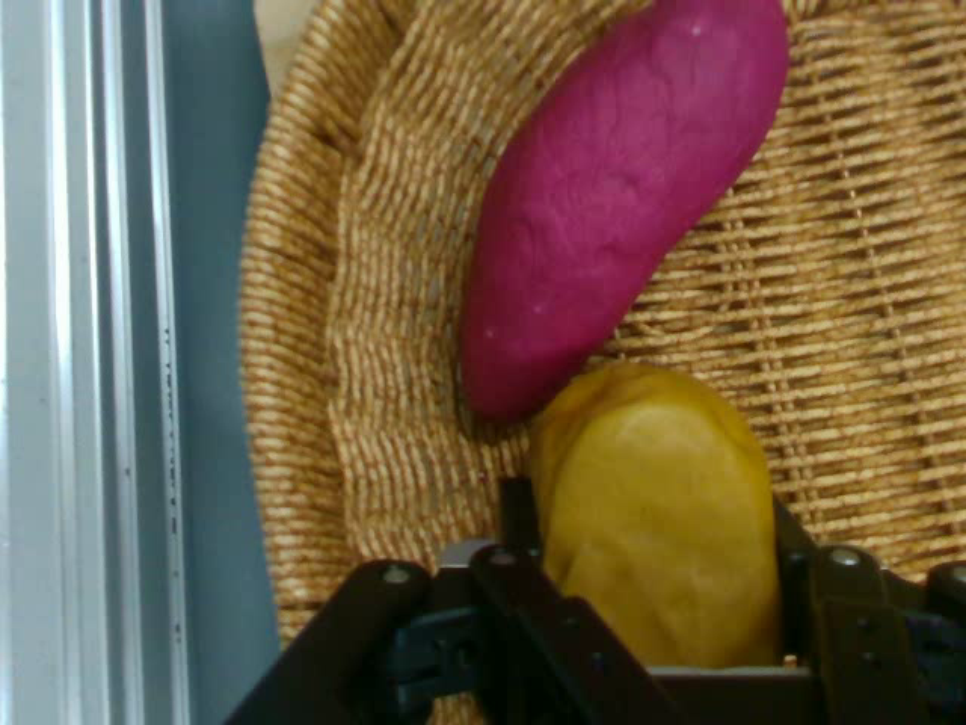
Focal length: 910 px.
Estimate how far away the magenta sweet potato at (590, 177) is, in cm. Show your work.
Physical size ≈ 4.3 cm
Edge pixels: (524, 124), (674, 245)
Size in the image = √((674 - 524)² + (245 - 124)²) = 193 px
Distance = focal length · physical size / size in the image = 910 · 4.3 / 193 = 20.3 cm
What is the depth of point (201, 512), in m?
0.29
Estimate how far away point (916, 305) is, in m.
0.22
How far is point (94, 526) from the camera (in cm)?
30.2
